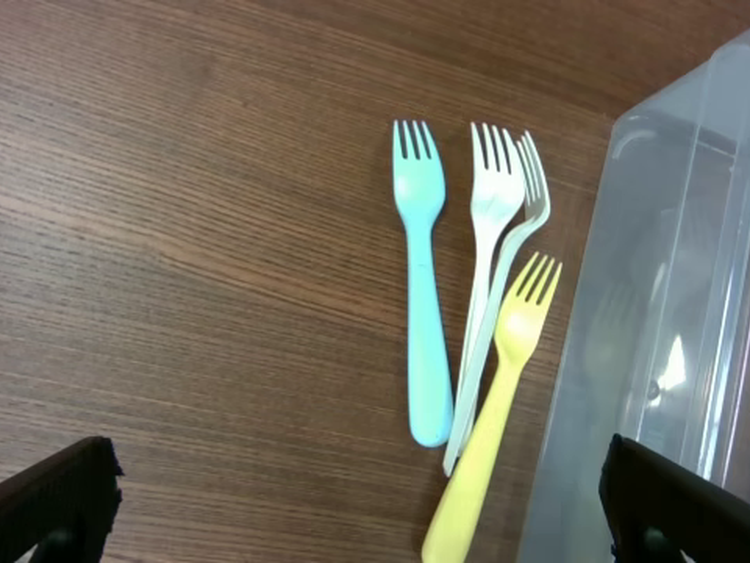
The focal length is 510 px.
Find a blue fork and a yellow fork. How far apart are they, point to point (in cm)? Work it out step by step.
Blue fork: pixel (417, 172), depth ~ 24.3 cm
Yellow fork: pixel (528, 294), depth ~ 25.8 cm
Offset across the image ~ 8.2 cm
Depth offset = 25.8 - 24.3 = 1.5 cm
Distance = sqrt(offset across the image**2 + depth offset**2) = sqrt(8.2**2 + 1.5**2) = 8.3 cm
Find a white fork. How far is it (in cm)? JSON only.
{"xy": [536, 186], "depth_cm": 25.1}
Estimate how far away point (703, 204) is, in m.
0.292
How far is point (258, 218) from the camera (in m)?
0.235
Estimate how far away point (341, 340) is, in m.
0.239
